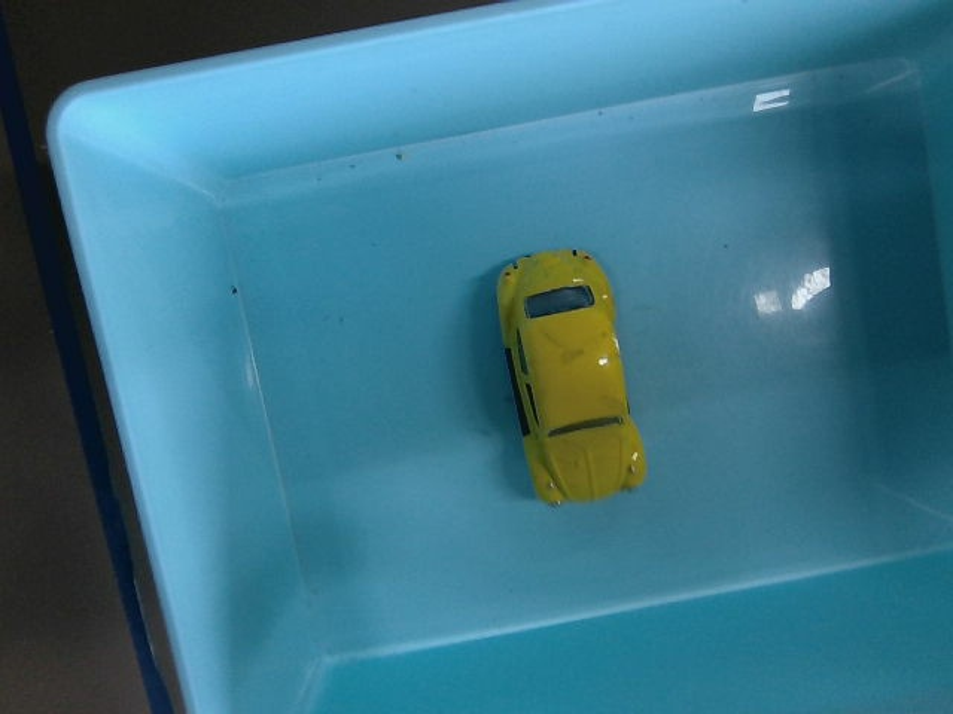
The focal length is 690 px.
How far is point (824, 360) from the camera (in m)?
0.30
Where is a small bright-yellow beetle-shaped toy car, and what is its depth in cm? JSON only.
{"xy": [584, 449], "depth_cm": 27.9}
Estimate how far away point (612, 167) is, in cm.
29.3
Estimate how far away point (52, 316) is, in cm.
29.5
